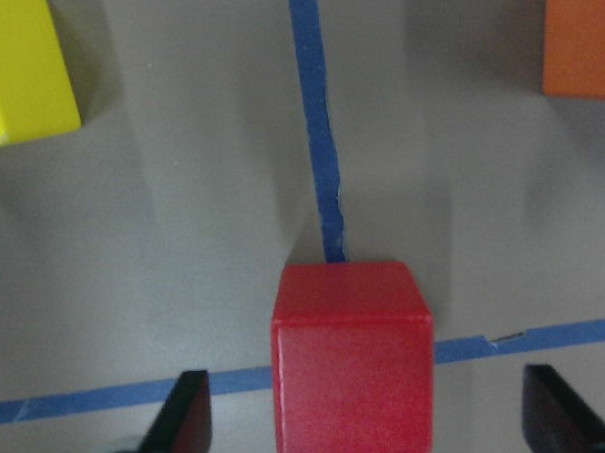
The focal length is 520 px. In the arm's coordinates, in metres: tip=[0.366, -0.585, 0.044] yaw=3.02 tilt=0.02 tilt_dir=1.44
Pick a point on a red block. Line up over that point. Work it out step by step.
Red block: at (352, 322)
Going straight down, the gripper lands at: (362, 378)
Offset right in the image: about -0.002 m
Offset up in the image: about 0.018 m
Image right, in the arm's axes = (cos(yaw), sin(yaw)) = (cos(3.02), sin(3.02)) = (-0.993, 0.121)
Image up, in the arm's axes = (-sin(yaw), cos(yaw)) = (-0.121, -0.993)
Move = offset right * image right + offset up * image up = -0.002 * (-0.993, 0.121) + 0.018 * (-0.121, -0.993) = (0.000, -0.018) m
New position = tip + move = (0.366, -0.585) + (0.000, -0.018) = (0.366, -0.603) m
Distance to move = sqrt(0.000^2 + (-0.018)^2) = 0.018 m
Lined up already (within 0.02 m)? 0.018 < 0.02, so yes
